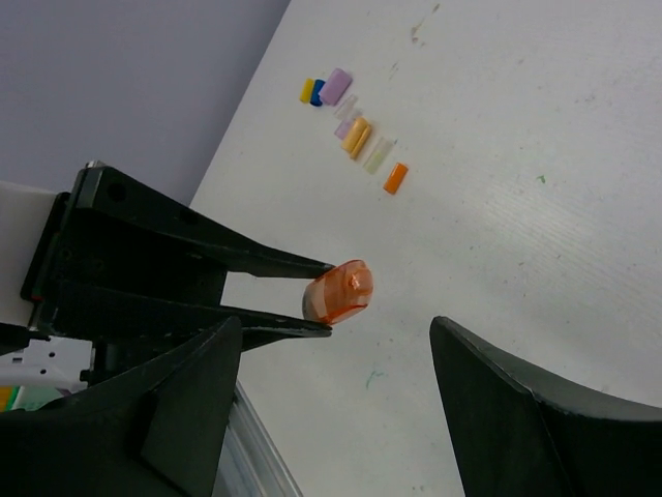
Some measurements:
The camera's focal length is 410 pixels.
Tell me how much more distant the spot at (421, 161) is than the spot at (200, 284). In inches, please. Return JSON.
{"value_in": 6.7}
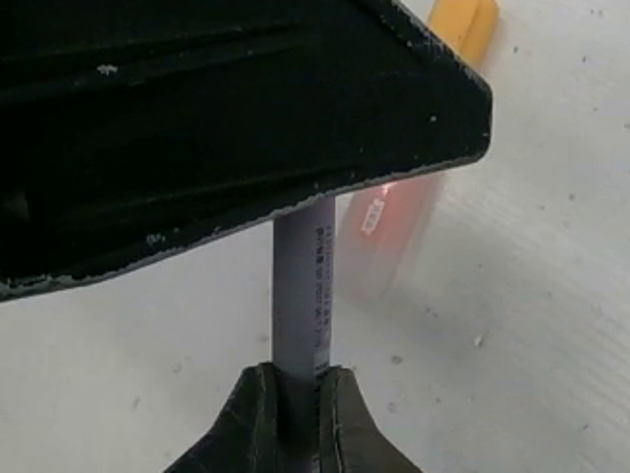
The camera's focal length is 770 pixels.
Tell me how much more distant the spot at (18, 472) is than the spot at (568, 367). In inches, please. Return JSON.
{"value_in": 2.1}
